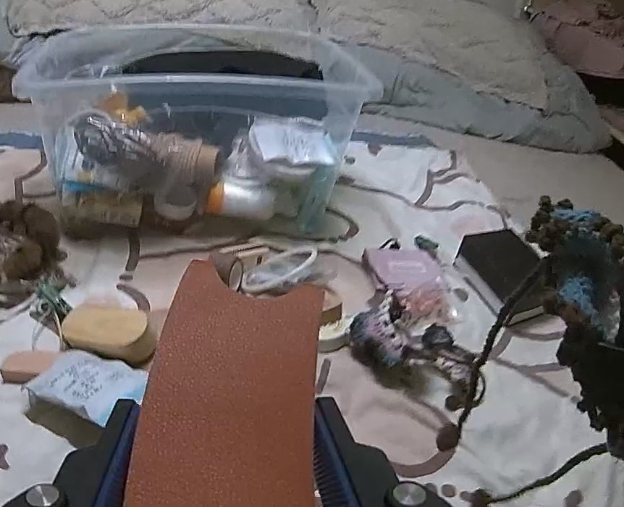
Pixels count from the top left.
For the log: distance between the surface at (547, 49) and the surface at (308, 50)?

About 123.2 cm

How far does the surface at (91, 97) lie from the point of view of this shot?

About 35.5 cm

Range to the surface at (308, 50)?

About 59.4 cm

